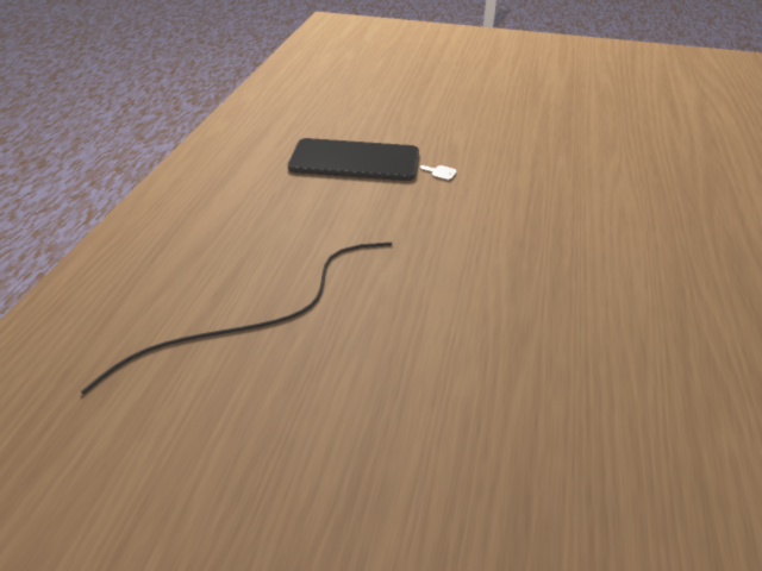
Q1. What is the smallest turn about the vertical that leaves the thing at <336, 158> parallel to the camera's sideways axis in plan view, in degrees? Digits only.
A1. 7

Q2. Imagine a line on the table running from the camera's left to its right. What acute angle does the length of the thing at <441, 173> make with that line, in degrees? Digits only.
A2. 27

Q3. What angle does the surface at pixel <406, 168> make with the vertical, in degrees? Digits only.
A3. 89

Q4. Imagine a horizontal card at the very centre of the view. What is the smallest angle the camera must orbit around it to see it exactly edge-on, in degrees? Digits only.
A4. 42

